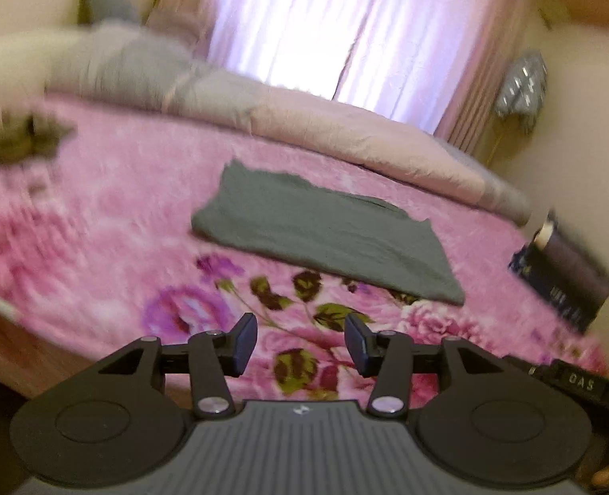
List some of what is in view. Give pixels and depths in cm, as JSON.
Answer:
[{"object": "folded grey garment", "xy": [327, 236], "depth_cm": 47.2}, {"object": "bed", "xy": [107, 231], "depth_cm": 33.7}]

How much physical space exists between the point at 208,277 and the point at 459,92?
205.1 centimetres

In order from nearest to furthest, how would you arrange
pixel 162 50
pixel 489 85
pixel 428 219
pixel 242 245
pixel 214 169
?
1. pixel 242 245
2. pixel 214 169
3. pixel 428 219
4. pixel 162 50
5. pixel 489 85

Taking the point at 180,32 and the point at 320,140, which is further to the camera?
the point at 180,32

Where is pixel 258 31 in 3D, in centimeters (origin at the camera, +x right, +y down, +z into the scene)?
(-28.3, -134.7, 146.5)

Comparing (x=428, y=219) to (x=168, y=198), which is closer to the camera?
(x=168, y=198)

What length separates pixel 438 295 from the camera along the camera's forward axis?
44.9cm

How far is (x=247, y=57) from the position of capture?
1563 mm

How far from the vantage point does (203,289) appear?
32.7 cm

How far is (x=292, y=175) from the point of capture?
2.050ft

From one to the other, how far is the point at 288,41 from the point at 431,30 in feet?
3.115

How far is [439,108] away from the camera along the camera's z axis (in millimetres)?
1723

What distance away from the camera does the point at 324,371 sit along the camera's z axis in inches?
11.58

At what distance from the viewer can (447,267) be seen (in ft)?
1.706

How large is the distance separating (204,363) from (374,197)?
0.707 m

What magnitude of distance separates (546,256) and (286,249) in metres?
0.687

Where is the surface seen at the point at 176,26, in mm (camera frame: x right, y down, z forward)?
(-770, -1346, 1292)

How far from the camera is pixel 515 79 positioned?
55.70 inches
